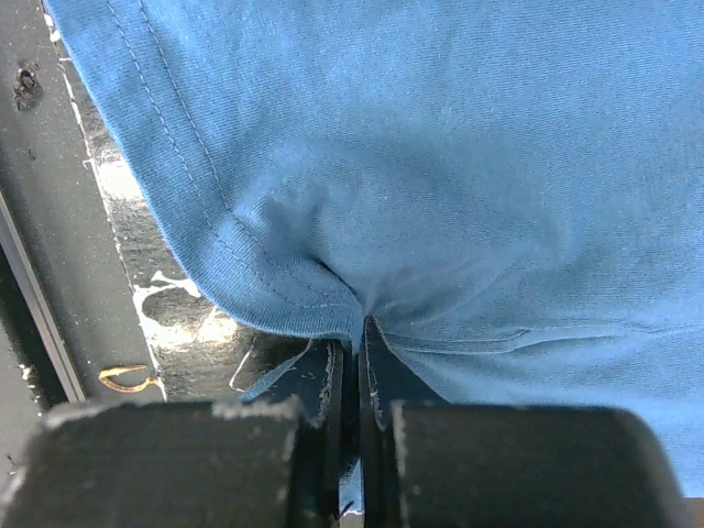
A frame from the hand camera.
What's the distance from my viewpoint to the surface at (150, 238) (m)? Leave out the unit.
0.135

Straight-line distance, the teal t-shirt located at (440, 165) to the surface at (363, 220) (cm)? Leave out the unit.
2.8

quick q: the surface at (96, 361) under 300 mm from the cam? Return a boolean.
true

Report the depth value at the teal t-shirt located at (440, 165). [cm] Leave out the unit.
12.6

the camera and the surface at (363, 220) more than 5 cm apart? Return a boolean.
true

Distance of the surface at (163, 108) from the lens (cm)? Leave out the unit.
11.3

